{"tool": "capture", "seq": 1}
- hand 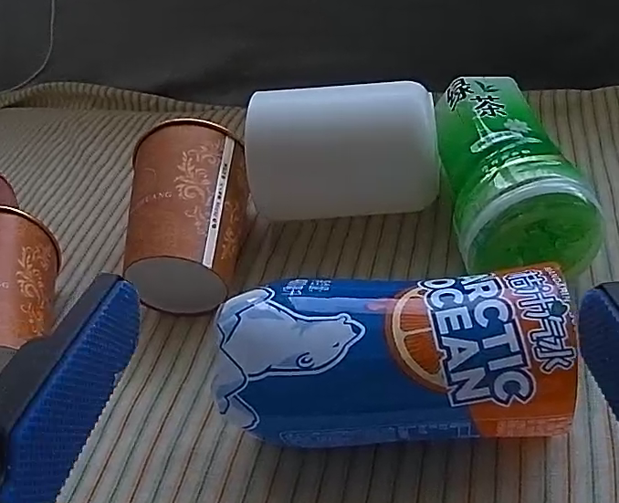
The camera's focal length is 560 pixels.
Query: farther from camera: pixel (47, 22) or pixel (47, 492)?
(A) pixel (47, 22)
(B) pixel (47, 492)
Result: A
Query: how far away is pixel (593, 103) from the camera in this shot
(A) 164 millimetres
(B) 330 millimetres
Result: B
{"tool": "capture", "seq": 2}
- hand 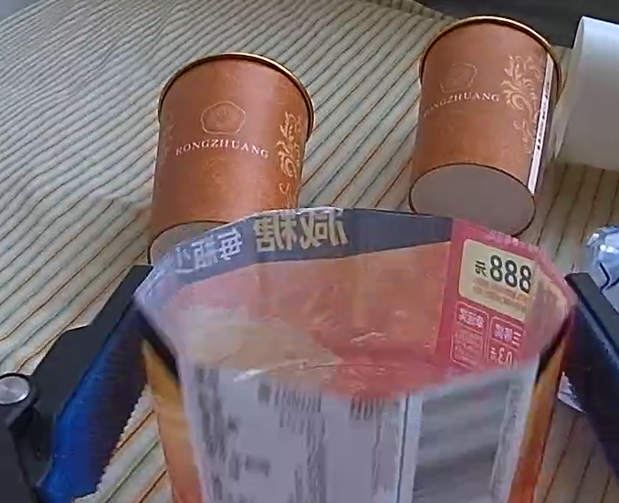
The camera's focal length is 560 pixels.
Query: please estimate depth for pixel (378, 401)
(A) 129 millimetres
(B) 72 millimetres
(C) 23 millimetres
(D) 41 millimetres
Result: B
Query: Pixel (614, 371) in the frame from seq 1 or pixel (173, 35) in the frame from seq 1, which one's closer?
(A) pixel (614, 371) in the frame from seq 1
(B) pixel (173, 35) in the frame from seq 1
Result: A
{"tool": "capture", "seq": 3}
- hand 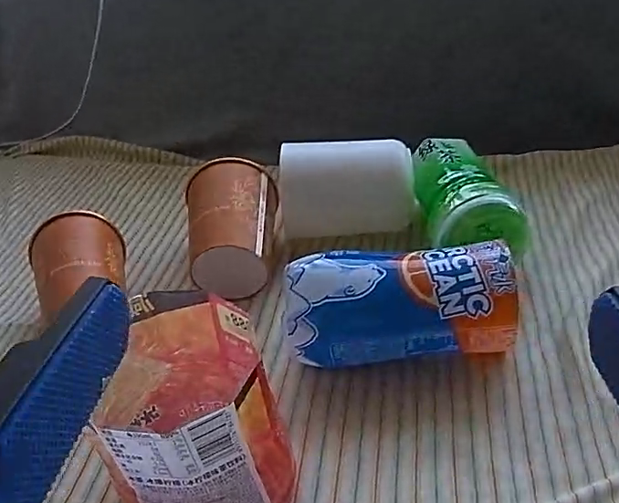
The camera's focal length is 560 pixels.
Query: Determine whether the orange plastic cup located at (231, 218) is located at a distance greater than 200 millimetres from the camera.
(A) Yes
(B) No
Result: A
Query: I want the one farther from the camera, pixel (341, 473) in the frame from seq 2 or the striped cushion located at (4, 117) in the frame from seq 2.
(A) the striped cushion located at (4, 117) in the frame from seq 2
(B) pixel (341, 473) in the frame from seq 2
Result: A
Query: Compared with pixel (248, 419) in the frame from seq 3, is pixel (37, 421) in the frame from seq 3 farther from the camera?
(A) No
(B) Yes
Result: A
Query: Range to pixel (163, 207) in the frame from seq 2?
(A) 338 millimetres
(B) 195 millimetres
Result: B
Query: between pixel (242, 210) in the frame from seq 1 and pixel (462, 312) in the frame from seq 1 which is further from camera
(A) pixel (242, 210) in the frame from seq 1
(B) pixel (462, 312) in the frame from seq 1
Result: A
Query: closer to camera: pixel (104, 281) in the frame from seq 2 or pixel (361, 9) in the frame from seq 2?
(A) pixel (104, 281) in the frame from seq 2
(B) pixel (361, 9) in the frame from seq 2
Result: A
